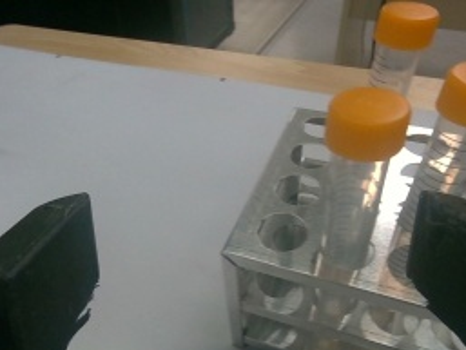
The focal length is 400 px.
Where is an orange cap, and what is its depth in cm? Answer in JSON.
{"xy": [370, 111], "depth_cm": 9.8}
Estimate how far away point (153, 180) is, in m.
0.282
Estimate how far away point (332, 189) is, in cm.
11.6
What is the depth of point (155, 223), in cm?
25.3
